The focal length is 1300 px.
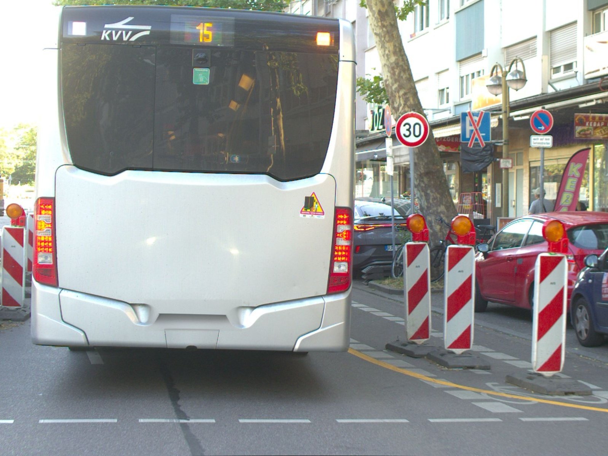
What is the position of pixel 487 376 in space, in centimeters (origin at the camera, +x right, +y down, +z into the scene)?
(172, 138, 1220)

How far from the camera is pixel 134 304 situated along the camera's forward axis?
32.0ft

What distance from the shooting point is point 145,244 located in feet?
31.9

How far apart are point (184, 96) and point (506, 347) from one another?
643 cm

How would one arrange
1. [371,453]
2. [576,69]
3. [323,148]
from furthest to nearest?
[576,69] → [323,148] → [371,453]

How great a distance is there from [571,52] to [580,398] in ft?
74.1

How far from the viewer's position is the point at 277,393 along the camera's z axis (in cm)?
1064

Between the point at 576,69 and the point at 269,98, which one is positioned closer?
the point at 269,98

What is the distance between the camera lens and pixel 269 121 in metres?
9.81

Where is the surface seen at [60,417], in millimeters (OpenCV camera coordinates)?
(-1758, 1358, 9382)

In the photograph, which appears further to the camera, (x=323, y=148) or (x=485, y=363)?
(x=485, y=363)

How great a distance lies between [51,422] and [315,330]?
2.07 metres

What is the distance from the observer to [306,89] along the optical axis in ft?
32.2

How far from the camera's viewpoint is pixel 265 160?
9.80 m

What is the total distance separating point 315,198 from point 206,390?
2034 millimetres

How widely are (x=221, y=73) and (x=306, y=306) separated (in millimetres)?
1865

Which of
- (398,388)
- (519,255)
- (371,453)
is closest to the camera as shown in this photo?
(371,453)

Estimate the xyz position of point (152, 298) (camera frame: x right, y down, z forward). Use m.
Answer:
(-1.14, 0.52, 9.75)

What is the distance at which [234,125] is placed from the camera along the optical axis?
9751 millimetres

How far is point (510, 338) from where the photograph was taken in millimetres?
15896

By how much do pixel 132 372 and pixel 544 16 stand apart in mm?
24504

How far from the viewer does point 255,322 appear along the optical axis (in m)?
9.85

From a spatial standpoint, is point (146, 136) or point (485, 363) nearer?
point (146, 136)
